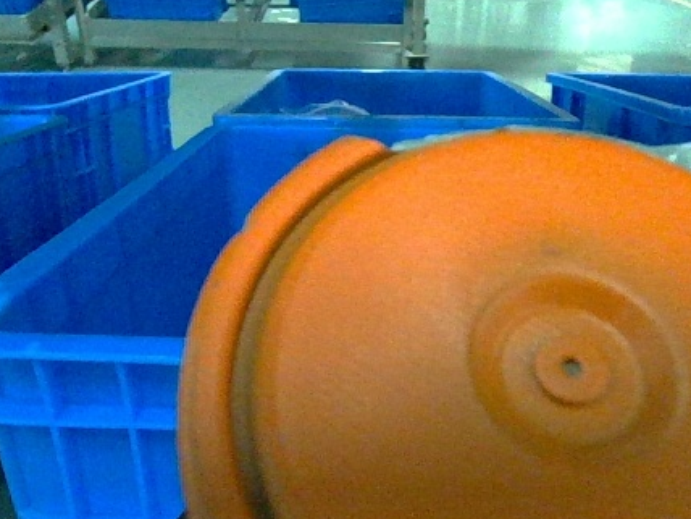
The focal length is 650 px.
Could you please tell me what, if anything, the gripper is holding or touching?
Nothing that can be clearly seen
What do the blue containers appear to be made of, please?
They appear to be made of rigid plastic.
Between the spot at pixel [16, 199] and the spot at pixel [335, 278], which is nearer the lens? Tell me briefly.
Closer: the spot at pixel [335, 278]
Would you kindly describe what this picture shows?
A large, rounded orange object fills the right foreground in front of several blue bins, with a metal frame and more blue containers in the background.
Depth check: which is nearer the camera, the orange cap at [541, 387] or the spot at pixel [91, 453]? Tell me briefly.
It's the orange cap at [541, 387].
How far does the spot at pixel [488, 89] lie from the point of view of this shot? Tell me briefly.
Looks like 98 cm.
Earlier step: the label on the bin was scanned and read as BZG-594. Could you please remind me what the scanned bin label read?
BZG-594
